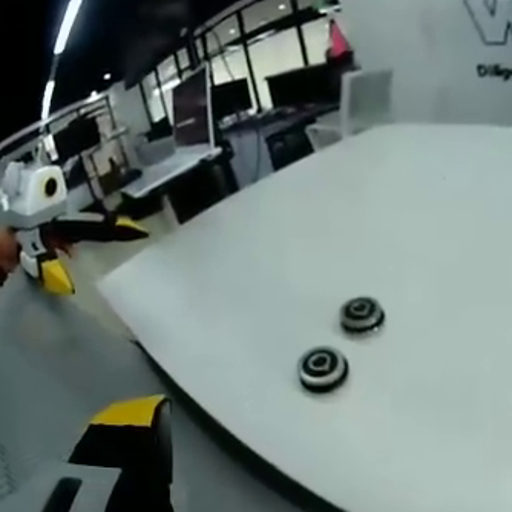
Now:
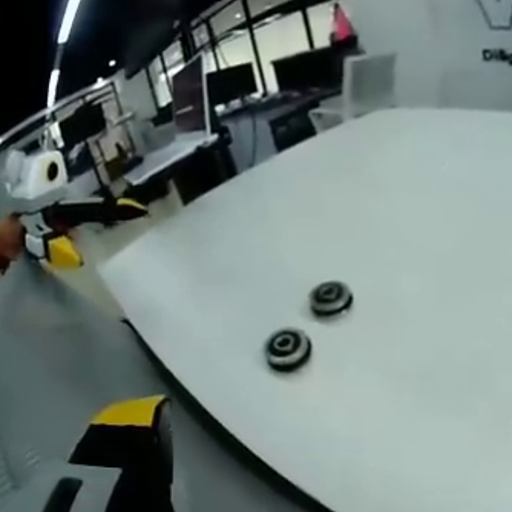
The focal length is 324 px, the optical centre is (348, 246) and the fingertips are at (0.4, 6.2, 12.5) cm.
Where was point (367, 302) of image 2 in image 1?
[393, 318]
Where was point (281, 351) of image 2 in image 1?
[316, 371]
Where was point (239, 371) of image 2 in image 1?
[268, 393]
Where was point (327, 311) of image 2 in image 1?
[359, 328]
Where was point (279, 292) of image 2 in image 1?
[297, 309]
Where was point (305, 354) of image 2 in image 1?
[342, 374]
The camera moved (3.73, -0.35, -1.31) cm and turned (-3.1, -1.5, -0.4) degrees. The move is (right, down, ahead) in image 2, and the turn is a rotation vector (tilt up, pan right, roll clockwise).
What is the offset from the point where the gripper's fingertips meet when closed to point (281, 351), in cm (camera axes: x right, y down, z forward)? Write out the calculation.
In image 1: (316, 371)
Lens distortion: small
Corrected for the turn = (316, 371) rotated by (3.1, 1.5, 0.4) degrees = (324, 351)
Shift in x = 324 - 281 = 43 px
Pixels from centre = 324 - 348 = -24 px
Depth = (focal length * move right - pixels from centre * move ahead) / shift = (324 * 3.73 - (-24) * (-1.31)) / 43 = (1208.52 - 31.44) / 43 = 1177.08 / 43 = 27.4 cm
Right of the camera ~ -6.0 cm
Down from the camera ~ 9.4 cm
Offset = (right, down, depth) - fingertips = (-6.0, 9.4, 27.4) - (0.4, 6.2, 12.5) = (-6.4, 3.2, 14.9) cm
Between the fingers? no
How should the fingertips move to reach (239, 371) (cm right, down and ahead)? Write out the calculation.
In image 1: (268, 393)
Lens distortion: large, but it has little effect on this depth
Corrected for the turn = (268, 393) rotated by (3.1, 1.5, 0.4) degrees = (278, 371)
Shift in x = 278 - 239 = 39 px
Pixels from centre = 278 - 348 = -70 px
Depth = (focal length * move right - pixels from centre * move ahead) / shift = (324 * 3.73 - (-70) * (-1.31)) / 39 = (1208.52 - 91.7) / 39 = 1116.82 / 39 = 28.6 cm
Right of the camera ~ -10.6 cm
Down from the camera ~ 12.2 cm
Offset = (right, down, depth) - fingertips = (-10.6, 12.2, 28.6) - (0.4, 6.2, 12.5) = (-11.0, 6.0, 16.1) cm
Between the fingers? no
